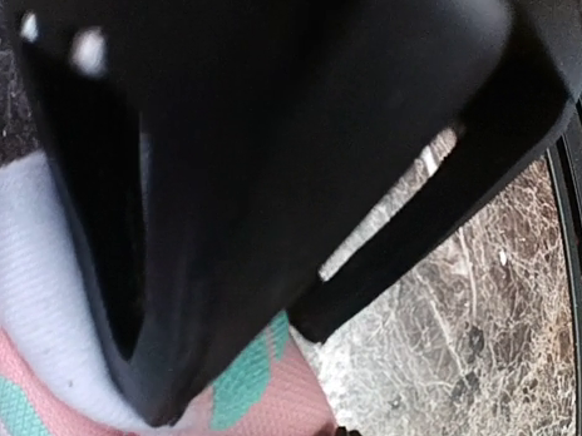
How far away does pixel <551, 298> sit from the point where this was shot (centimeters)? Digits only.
15.5
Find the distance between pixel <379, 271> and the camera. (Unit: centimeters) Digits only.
8.5
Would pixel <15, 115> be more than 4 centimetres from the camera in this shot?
Yes.
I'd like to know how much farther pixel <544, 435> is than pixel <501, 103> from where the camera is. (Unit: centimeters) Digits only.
7.5
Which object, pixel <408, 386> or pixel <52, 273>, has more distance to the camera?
pixel <408, 386>
